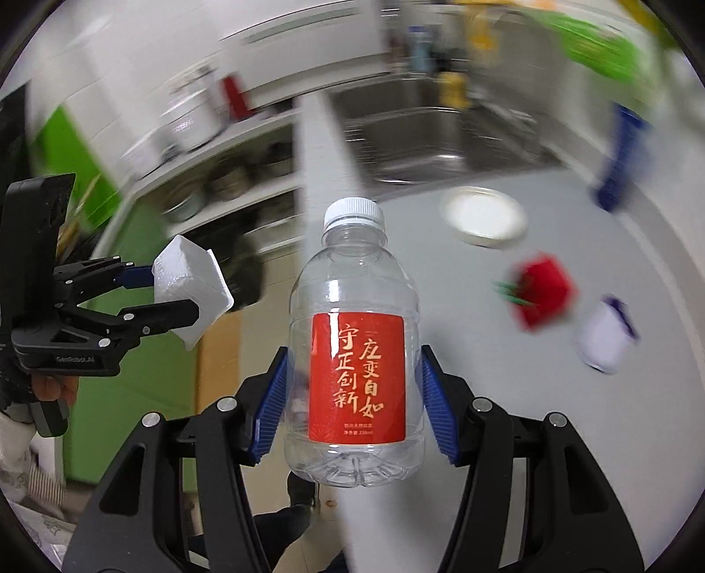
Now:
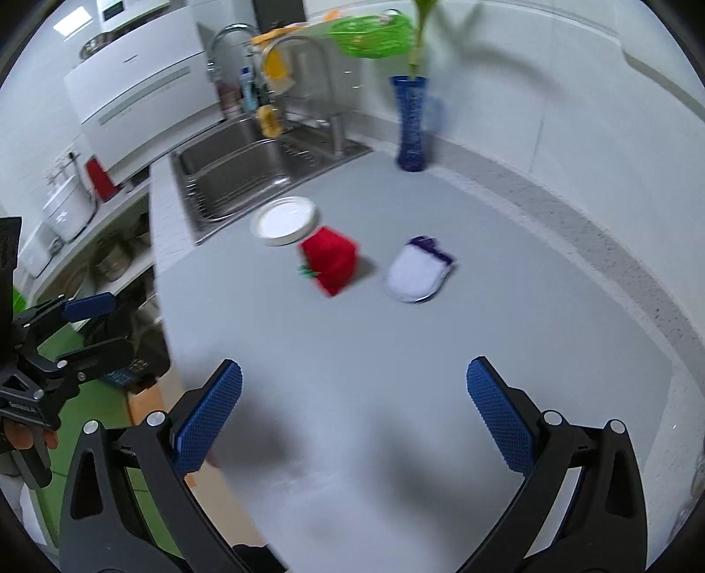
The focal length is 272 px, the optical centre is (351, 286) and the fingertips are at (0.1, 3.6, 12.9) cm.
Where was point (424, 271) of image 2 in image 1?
[613, 340]
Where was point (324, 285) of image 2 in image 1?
[527, 318]
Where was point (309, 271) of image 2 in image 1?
[513, 295]
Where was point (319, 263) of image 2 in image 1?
[536, 294]
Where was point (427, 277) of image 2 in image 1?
[614, 347]
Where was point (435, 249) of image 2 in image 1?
[627, 319]
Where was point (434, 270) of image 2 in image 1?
[620, 341]
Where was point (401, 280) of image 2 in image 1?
[596, 344]
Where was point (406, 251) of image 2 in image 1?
[606, 312]
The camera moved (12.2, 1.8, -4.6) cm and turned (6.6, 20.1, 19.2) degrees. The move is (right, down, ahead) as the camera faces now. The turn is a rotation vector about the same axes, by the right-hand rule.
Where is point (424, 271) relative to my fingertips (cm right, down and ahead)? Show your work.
Same point in image 1: (613, 340)
Lens distortion: too large to triangulate
Depth by eye ~ 30.1 cm
Right of the camera ~ 8.3 cm
Down from the camera ~ -1.7 cm
Offset = (right, down, depth) - fingertips = (8.3, -1.7, 30.1) - (0.1, 3.6, 12.9) = (8.2, -5.3, 17.2) cm
Between the fingers? no
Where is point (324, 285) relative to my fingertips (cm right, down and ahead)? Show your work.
Same point in image 1: (527, 318)
Lens distortion: too large to triangulate
Depth by eye ~ 30.8 cm
Right of the camera = (x - centre x) * depth / focal length = (324 - 351) * 30.8 / 272 = -3.1 cm
Down from the camera = (y - centre y) * depth / focal length = (285 - 286) * 30.8 / 272 = -0.1 cm
Offset = (right, down, depth) - fingertips = (-3.1, -0.1, 30.8) - (0.1, 3.6, 12.9) = (-3.2, -3.7, 17.9) cm
Between the fingers? no
